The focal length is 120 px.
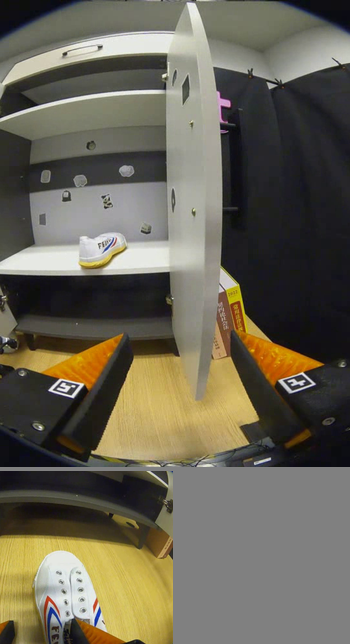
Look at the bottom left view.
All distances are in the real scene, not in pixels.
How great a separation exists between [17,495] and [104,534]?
306 millimetres

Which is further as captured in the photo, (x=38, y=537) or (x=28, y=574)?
(x=38, y=537)

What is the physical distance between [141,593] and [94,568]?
15.3cm

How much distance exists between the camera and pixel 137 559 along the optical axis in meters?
0.383

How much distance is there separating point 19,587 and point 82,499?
0.806 ft

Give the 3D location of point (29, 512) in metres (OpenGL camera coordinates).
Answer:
(-0.192, 0.195, -0.380)

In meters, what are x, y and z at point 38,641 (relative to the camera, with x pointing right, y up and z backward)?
(-0.059, -0.144, -0.128)

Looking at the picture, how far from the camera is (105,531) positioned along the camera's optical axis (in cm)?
43.7

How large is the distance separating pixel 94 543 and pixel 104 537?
70mm

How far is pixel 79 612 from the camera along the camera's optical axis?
0.479 ft

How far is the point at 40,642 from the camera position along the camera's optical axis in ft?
0.421

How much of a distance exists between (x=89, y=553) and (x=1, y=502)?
9.65 inches

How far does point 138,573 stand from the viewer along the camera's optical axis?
332 mm

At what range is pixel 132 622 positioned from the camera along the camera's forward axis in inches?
8.47

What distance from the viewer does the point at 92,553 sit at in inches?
12.39

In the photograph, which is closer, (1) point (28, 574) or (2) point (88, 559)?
(1) point (28, 574)

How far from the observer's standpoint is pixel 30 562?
228mm

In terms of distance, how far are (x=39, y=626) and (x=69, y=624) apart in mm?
58

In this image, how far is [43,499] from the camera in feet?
0.679

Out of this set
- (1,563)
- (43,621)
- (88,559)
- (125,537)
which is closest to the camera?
(43,621)

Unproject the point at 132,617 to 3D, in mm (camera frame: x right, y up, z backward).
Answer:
(114, -139, -222)

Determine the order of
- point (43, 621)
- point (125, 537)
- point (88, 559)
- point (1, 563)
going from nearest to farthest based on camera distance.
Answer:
point (43, 621), point (1, 563), point (88, 559), point (125, 537)
